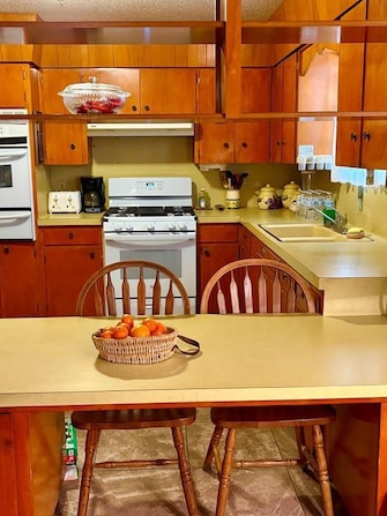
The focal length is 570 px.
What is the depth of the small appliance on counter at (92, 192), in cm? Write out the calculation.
Edges: (91, 176), (94, 213)
True size ≈ 31.3 cm
Size in pixels = √((94 - 91)² + (213 - 176)²) = 37 px
Distance = focal length × true size / size in pixels = 570 × 31.3 / 37 = 482.2 cm
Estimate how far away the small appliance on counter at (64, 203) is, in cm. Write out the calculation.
Edges: (47, 202), (81, 202)
True size ≈ 27.8 cm
Size in pixels = 81 - 47 = 34 px
Distance = focal length × true size / size in pixels = 570 × 27.8 / 34 = 466.1 cm
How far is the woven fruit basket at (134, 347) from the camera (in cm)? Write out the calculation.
Edges: (94, 348), (177, 343)
True size ≈ 23.6 cm
Size in pixels = √((177 - 94)² + (348 - 343)²) = 83 px
Distance = focal length × true size / size in pixels = 570 × 23.6 / 83 = 162.1 cm
